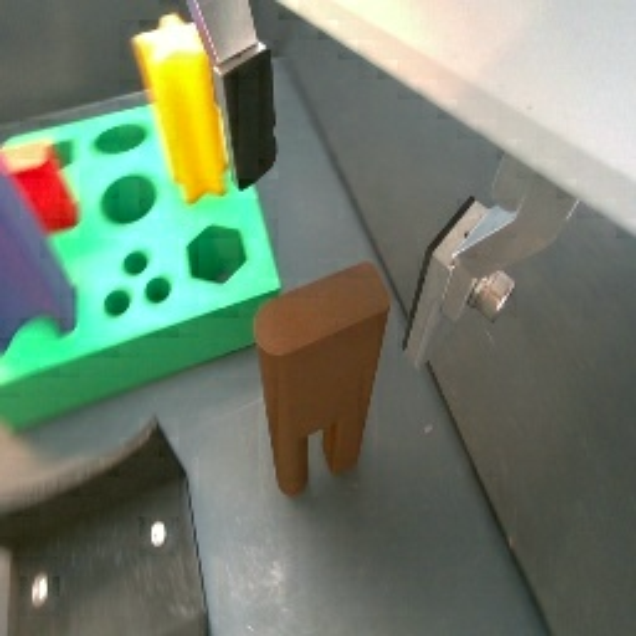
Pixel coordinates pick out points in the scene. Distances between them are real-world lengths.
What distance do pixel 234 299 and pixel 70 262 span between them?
144 mm

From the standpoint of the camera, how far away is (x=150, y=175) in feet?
1.22

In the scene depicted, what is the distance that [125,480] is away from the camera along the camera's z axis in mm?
255

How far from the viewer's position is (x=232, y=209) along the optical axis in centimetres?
34.9

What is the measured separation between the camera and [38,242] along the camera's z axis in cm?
26.2

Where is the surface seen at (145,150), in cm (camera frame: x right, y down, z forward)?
(-16.6, -12.6, 38.7)

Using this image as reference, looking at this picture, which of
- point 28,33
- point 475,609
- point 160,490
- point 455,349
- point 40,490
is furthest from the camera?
point 28,33

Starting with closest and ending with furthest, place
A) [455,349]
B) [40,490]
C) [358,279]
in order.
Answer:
[358,279], [40,490], [455,349]

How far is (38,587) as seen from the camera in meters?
0.25

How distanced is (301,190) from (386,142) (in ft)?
0.33

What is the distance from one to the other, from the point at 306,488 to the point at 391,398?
9.0 centimetres

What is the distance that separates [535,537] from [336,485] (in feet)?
0.45

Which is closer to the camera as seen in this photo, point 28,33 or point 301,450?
point 301,450

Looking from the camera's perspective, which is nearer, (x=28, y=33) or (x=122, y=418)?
(x=122, y=418)

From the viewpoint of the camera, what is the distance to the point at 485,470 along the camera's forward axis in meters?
0.29

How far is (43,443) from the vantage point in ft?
1.00

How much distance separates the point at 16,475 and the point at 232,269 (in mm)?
211

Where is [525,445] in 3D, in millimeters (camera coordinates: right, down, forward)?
(150, 67, 268)

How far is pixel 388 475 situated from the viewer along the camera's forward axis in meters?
0.30

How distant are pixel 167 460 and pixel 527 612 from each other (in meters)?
0.25

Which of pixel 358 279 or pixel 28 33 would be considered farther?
pixel 28 33

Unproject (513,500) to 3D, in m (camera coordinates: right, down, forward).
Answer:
(0.142, 0.096, 0.270)

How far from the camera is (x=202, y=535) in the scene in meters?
0.28
